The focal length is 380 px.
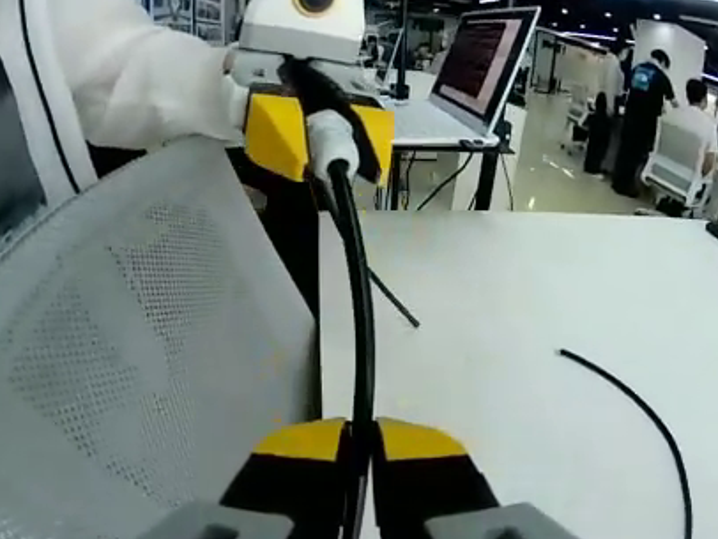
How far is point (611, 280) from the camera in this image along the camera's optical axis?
1.614ft

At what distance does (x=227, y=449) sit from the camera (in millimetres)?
228

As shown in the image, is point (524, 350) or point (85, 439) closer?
point (85, 439)

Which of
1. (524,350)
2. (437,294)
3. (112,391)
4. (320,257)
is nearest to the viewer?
(112,391)

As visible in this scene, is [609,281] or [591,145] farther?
[591,145]

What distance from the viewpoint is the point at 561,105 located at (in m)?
4.37

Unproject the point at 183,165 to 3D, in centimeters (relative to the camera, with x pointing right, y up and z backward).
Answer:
(-13.6, 7.9, -25.7)

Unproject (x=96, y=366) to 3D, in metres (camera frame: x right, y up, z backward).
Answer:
(-0.140, -0.053, -0.158)

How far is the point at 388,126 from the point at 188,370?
19.5 centimetres

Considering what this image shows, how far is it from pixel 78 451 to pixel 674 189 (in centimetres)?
301.7

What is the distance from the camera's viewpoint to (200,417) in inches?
8.62

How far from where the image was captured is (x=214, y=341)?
10.16 inches

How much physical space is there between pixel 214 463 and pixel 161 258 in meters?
0.14

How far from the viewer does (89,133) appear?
26.8cm

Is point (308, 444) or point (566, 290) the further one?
point (566, 290)

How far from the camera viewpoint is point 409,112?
70.9 centimetres

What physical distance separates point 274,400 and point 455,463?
0.25m

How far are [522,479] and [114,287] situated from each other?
33.0 centimetres

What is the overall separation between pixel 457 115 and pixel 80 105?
0.62 m

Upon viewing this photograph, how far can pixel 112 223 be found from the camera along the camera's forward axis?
18.9 cm

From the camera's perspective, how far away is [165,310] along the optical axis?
0.22 meters

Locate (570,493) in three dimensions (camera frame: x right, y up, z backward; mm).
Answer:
(175, -192, -234)

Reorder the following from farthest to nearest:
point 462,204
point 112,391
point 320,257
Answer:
point 462,204 → point 320,257 → point 112,391
